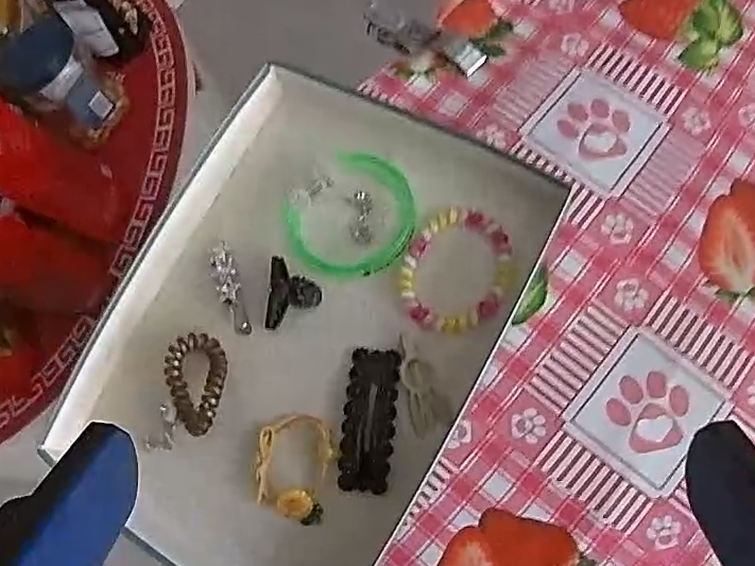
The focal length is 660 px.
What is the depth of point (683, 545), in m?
0.304
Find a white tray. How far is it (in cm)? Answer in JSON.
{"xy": [533, 199], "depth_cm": 37.2}
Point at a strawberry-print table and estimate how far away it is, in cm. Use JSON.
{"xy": [745, 369], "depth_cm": 33.0}
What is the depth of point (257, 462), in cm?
34.3
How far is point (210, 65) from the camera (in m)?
1.155
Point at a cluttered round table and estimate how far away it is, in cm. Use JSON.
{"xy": [155, 71], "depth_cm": 74.1}
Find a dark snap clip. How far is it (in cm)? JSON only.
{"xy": [369, 421], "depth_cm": 34.5}
